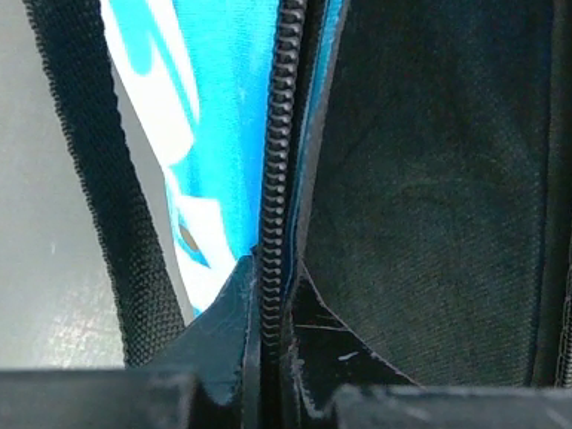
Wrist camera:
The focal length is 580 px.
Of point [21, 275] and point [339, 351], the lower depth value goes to point [339, 351].
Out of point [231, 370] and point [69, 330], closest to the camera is point [231, 370].
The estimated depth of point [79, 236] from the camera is twenty-six centimetres.
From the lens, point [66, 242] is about twenty-six centimetres away.
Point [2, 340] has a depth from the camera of twenty-six centimetres.
